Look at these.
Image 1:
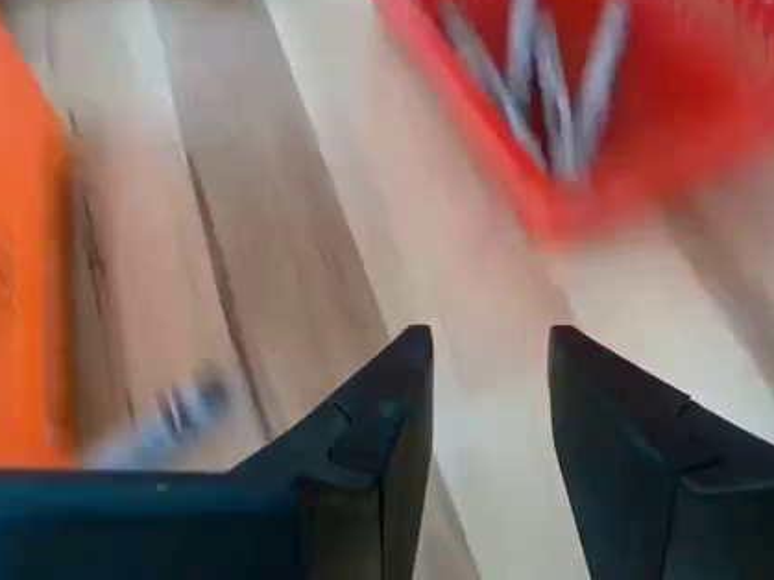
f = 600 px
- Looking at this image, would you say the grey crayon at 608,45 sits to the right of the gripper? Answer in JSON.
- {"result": true}
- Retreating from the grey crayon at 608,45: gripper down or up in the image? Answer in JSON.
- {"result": "down"}
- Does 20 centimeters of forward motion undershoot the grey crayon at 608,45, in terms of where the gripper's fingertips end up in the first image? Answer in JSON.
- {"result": false}
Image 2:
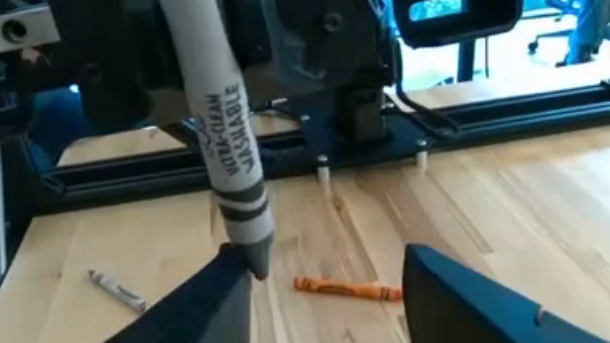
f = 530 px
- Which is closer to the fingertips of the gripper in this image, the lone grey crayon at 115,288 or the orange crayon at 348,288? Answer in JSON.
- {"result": "orange crayon"}
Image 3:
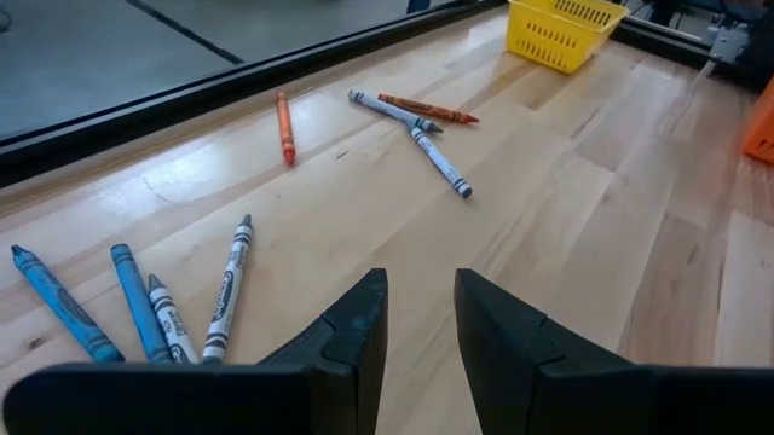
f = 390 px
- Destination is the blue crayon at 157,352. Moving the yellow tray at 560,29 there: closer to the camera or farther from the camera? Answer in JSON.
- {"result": "closer"}
